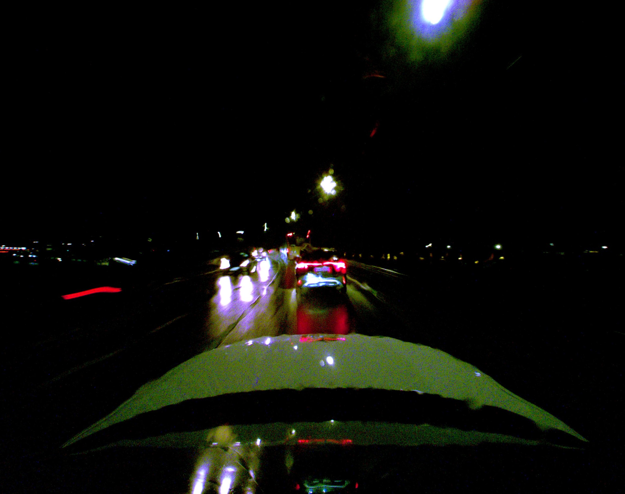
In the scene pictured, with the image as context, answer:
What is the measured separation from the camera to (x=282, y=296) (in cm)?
736

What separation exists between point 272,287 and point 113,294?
500cm

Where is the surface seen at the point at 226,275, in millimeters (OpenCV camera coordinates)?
(-5552, 1800, 14330)

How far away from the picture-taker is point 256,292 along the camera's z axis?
8109 mm

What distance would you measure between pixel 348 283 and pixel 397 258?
28.1 feet

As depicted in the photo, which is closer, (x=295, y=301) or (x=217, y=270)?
(x=295, y=301)

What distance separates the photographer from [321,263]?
6940mm

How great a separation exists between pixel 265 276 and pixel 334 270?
23.4 feet

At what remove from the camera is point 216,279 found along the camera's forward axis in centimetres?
1189

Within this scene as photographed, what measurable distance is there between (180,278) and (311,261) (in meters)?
8.77

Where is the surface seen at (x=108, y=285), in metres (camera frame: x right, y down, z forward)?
(-4.10, 0.78, 4.61)

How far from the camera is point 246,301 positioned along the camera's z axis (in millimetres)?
6792

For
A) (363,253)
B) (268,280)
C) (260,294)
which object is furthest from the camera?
(363,253)

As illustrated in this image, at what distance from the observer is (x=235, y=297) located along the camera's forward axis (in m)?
7.49

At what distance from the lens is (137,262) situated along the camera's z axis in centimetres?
1372

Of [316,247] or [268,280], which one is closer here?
[316,247]

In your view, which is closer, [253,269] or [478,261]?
[478,261]

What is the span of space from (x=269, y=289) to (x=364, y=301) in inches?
145

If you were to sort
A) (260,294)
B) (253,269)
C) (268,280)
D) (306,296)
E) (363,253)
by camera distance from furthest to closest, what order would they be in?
(363,253) → (253,269) → (268,280) → (260,294) → (306,296)

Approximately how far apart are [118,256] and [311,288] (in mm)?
11722

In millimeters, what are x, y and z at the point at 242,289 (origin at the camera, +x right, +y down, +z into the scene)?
(-2796, 1637, 8772)

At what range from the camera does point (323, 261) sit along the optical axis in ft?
22.9

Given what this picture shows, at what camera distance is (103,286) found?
4.44m
